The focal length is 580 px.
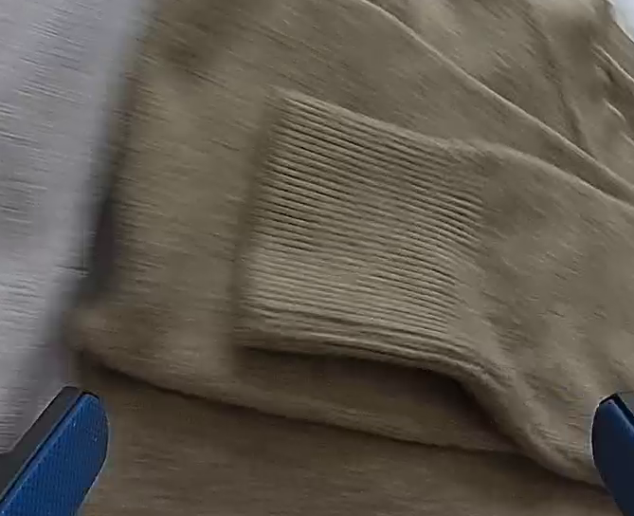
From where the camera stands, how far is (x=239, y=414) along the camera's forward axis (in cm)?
14.9

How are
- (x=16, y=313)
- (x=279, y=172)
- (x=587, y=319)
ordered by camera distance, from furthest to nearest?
(x=587, y=319) → (x=279, y=172) → (x=16, y=313)

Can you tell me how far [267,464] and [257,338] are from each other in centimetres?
3.4

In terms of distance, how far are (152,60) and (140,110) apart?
15mm

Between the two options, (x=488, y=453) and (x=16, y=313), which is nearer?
(x=16, y=313)

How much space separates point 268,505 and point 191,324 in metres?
0.053

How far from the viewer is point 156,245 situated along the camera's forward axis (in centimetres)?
14.4

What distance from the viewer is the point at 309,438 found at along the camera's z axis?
0.155 m

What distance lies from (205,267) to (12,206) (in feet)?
0.173

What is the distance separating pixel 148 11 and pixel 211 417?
114 mm

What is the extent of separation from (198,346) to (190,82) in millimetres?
71

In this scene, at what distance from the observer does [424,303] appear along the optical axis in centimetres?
17.6

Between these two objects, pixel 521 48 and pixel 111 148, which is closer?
pixel 111 148

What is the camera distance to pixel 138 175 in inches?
5.64

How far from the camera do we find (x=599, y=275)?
0.701 feet

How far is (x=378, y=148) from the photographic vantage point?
17.9 centimetres

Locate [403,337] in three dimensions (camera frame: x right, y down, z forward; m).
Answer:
(0.025, 0.023, 0.169)

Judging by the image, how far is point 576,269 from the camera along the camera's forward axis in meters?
0.209

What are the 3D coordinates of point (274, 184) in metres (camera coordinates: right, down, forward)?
(-0.012, -0.020, 0.162)

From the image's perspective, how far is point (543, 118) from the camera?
21.6cm

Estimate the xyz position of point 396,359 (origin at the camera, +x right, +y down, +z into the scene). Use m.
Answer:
(0.023, 0.029, 0.165)

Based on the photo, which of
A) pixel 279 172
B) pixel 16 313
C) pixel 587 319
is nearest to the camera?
pixel 16 313
